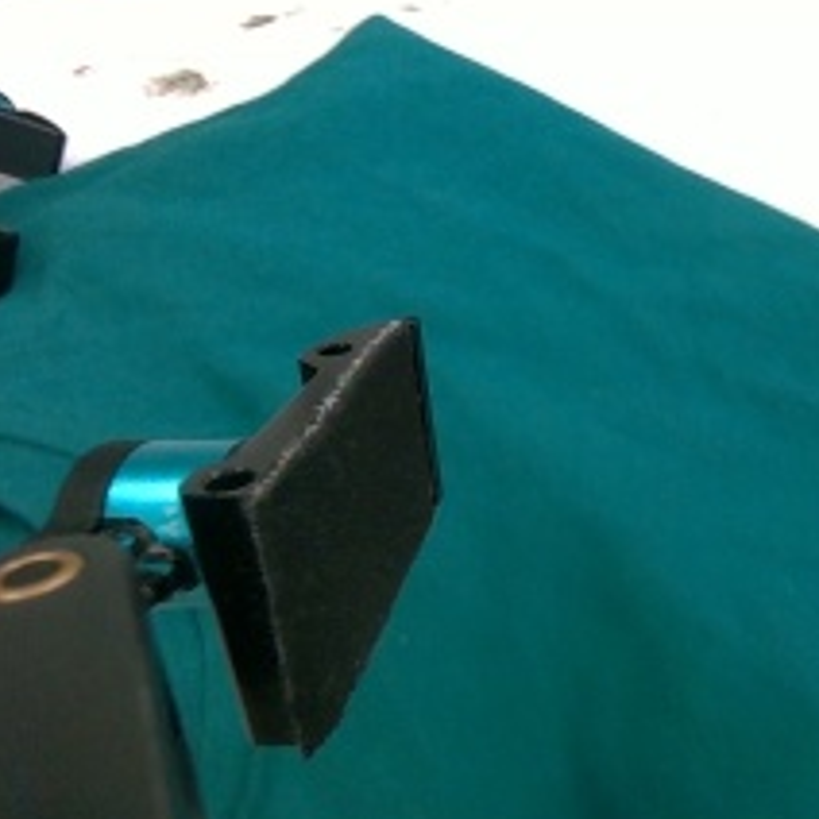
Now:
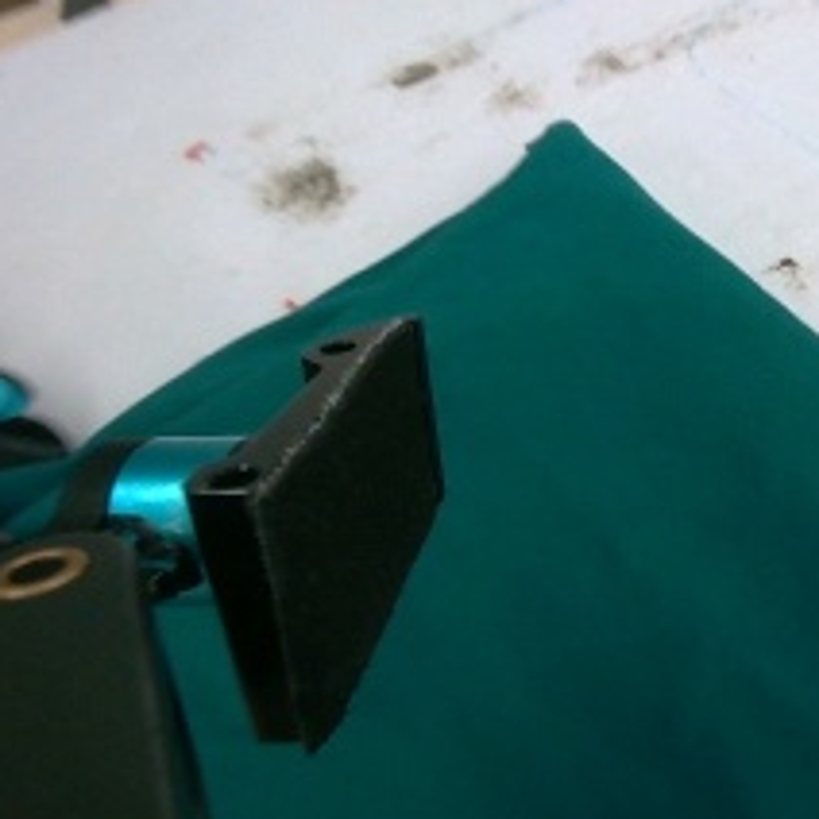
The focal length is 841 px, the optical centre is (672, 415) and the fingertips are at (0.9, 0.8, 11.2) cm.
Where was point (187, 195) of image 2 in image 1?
[83, 95]
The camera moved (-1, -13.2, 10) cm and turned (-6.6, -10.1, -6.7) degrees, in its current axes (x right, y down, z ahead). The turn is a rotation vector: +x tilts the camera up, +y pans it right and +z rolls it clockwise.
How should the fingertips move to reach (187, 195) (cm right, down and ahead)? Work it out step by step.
Match in image 1: (83, 95)
Lens distortion: small
With the camera's turn undone = (83, 95) rotated by (6.6, 10.1, 6.7) degrees = (300, -40)
Disparity in y = -40 - 195 = -235 px
Pixels from centre = -40 - 415 = -455 px
Depth = (focal length * move down - pixels from centre * move ahead) / disparity = (841 * (-13.2) - (-455) * 10) / (-235) = (-11101.2 - (-4550)) / (-235) = -6551.2 / (-235) = 27.9 cm
Right of the camera ≈ -16.3 cm
Down from the camera ≈ -7.4 cm
Offset = (right, down, depth) - fingertips = (-16.3, -7.4, 27.9) - (0.9, 0.8, 11.2) = (-17.2, -8.2, 16.7) cm
If I closed now, would that point be between the fingertips? no
